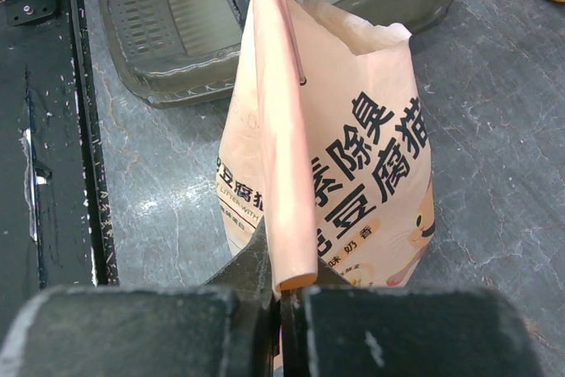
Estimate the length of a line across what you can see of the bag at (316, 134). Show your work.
Real size ≈ 11.2 cm
Endpoints: (222, 139), (425, 130)
Apparent size = √((425 - 222)² + (139 - 130)²) = 203 px
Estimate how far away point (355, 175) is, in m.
0.18
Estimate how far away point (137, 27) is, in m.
0.35
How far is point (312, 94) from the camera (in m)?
0.15
